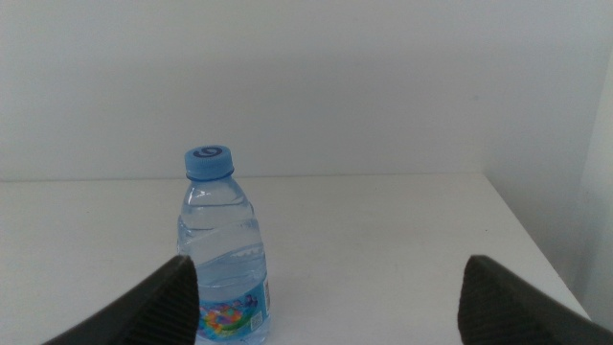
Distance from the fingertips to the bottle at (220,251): 20.2 centimetres.
